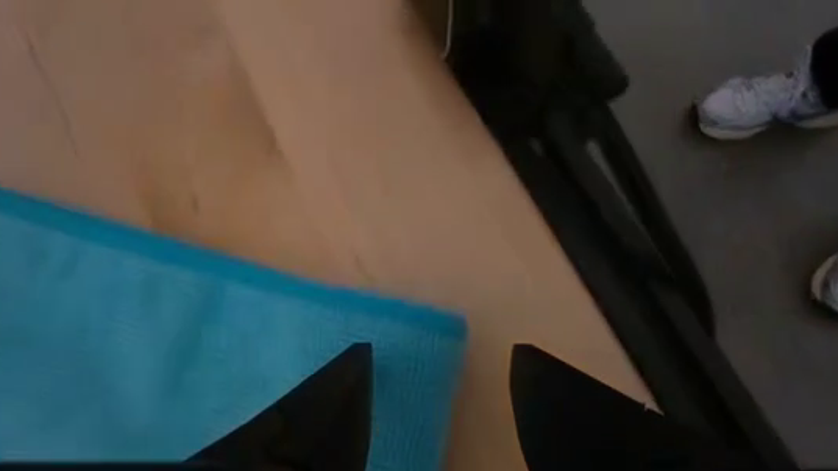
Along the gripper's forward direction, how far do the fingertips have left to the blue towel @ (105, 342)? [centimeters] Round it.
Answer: 3 cm.
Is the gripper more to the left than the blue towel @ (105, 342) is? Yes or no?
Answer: No.
